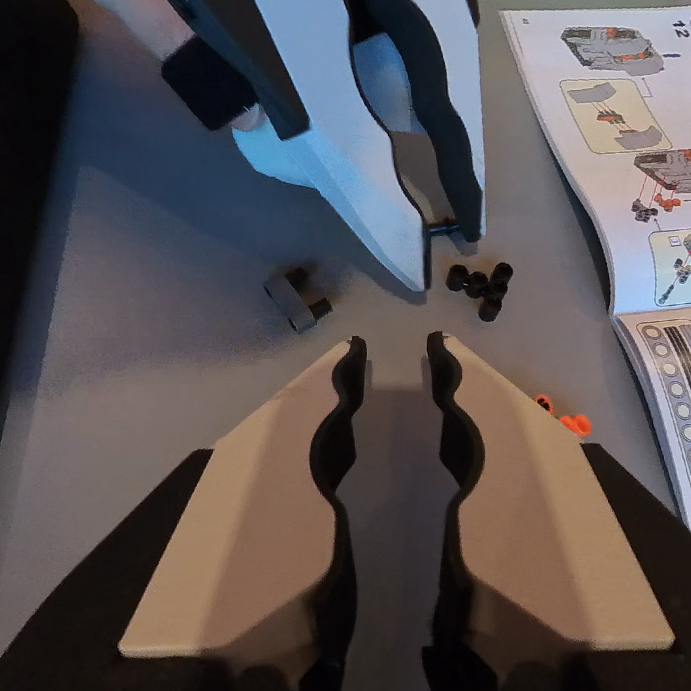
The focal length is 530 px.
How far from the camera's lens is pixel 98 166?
0.233m

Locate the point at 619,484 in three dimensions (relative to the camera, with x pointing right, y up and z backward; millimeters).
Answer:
(45, -23, -80)

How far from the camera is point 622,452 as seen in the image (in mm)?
179

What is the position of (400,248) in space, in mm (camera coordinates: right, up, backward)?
(20, 30, -171)

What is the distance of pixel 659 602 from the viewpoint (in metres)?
0.061

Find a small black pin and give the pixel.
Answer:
(443, 227)

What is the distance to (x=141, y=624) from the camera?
67 millimetres

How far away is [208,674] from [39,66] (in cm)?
25.2

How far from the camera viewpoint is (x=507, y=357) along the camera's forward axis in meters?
0.196

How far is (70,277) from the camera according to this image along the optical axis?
8.26 inches

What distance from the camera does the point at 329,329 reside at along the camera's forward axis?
0.201m

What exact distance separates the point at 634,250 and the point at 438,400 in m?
0.128

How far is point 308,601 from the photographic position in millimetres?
67
